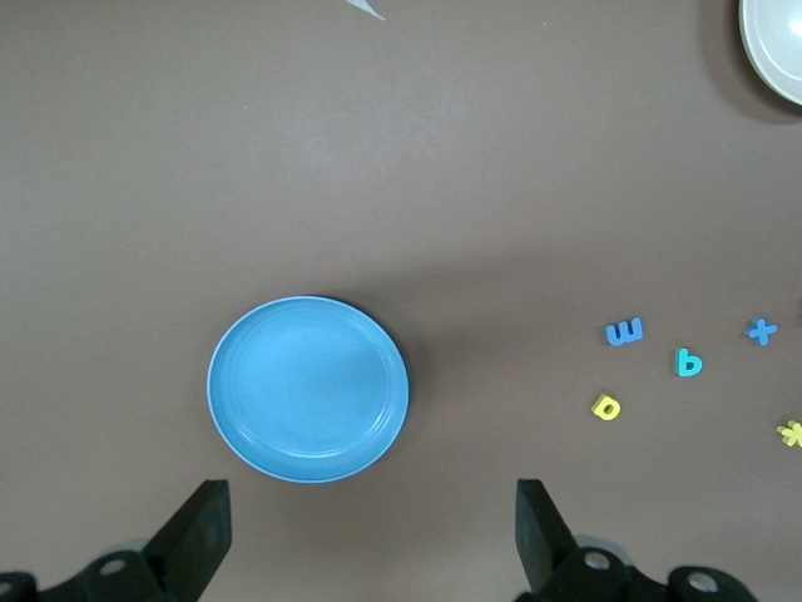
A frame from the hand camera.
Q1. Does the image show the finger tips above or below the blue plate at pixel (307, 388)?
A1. Below.

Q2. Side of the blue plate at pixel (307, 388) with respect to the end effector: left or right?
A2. left

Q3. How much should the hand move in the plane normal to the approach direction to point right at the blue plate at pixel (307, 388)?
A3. Left by 90 millimeters and down by 51 millimeters.

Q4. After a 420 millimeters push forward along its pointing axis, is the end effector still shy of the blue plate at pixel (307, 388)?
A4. Nope.

